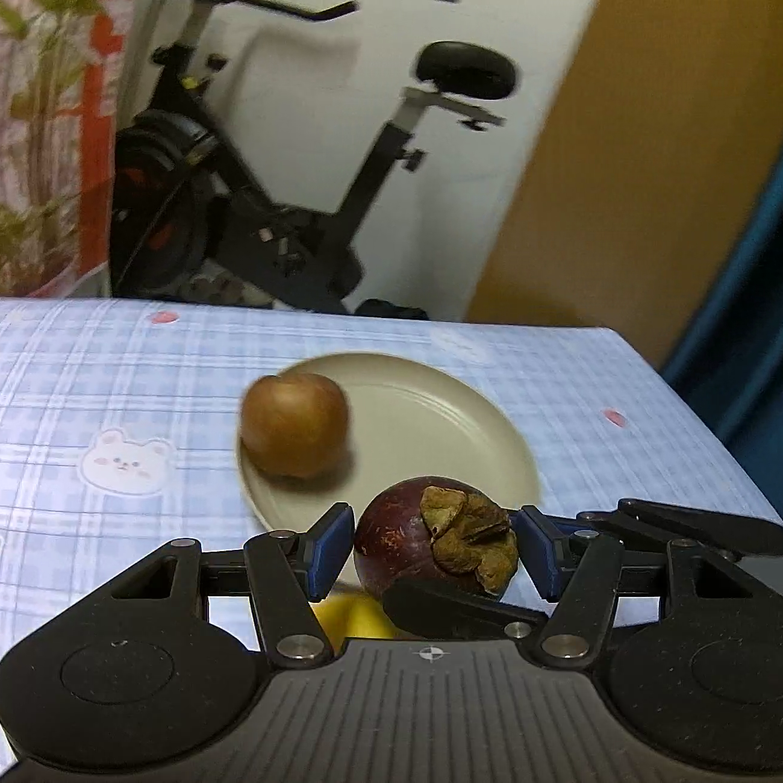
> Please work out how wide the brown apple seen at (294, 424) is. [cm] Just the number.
6.2
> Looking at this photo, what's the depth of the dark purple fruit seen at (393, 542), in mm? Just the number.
138
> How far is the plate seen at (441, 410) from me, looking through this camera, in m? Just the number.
0.332
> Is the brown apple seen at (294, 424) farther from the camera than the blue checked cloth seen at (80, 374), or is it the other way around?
blue checked cloth
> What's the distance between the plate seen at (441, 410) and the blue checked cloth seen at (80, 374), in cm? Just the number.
27.8
